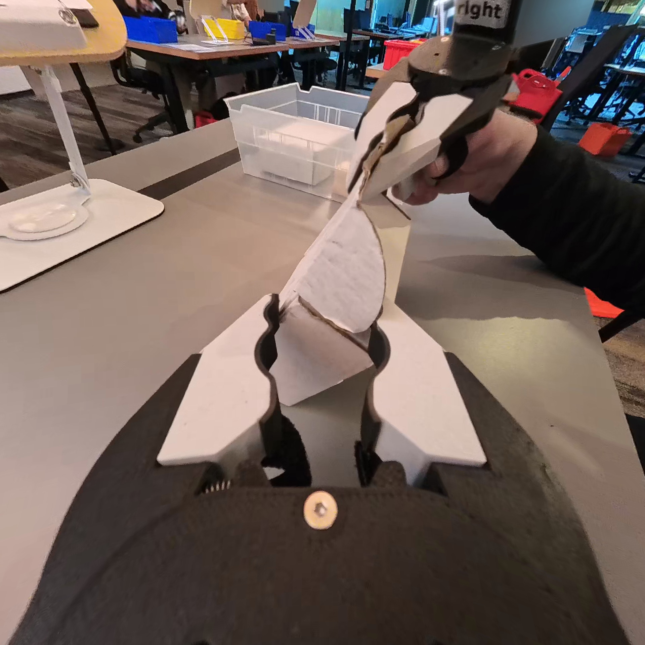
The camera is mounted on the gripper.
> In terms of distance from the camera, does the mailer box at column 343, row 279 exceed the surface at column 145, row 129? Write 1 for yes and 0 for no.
0
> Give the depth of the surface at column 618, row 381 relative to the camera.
118.2 centimetres
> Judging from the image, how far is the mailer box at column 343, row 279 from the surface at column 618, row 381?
169.5 centimetres
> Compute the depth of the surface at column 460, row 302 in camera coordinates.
30.1 centimetres
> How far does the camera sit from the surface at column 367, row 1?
480.4 centimetres
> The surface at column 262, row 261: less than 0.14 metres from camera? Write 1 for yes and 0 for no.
0
